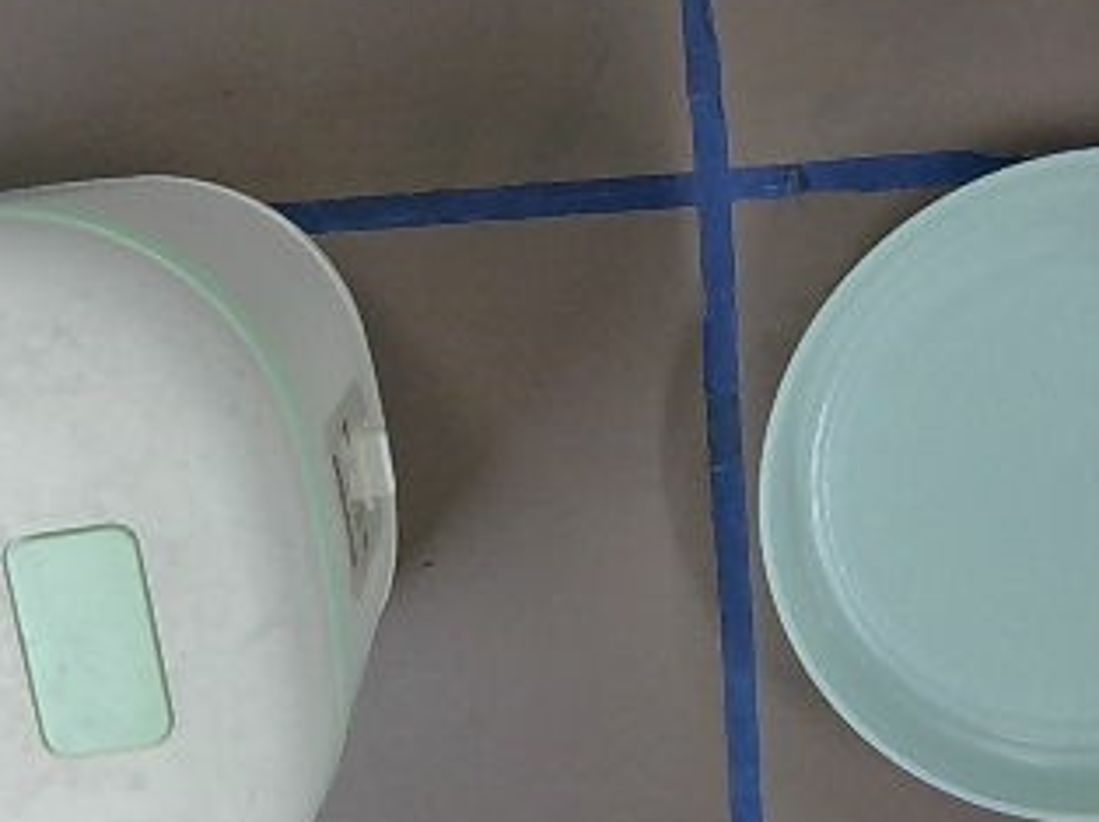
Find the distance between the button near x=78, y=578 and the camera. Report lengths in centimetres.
31.0 cm
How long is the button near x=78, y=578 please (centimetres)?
4.4 cm
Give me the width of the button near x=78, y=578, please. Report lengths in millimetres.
26 mm
